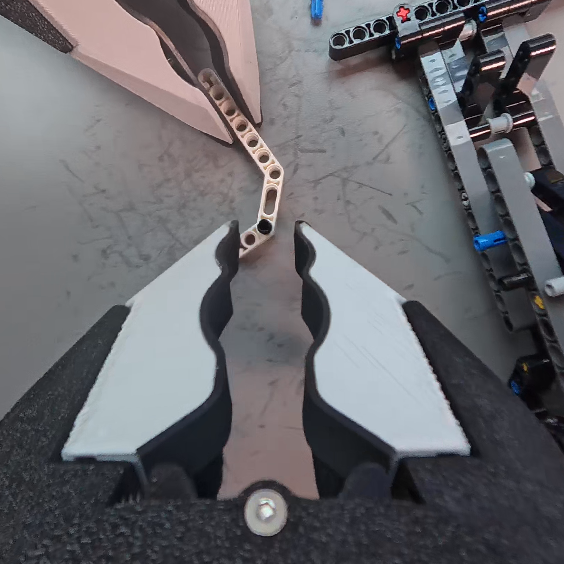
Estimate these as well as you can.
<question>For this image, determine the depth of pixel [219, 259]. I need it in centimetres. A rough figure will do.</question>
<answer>Depth: 11 centimetres.</answer>
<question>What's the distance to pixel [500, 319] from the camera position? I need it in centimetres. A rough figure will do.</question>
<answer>I'd estimate 16 centimetres.</answer>
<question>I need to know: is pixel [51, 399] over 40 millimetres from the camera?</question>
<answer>Yep.</answer>
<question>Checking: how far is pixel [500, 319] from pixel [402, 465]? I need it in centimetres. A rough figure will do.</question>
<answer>Estimated: 12 centimetres.</answer>
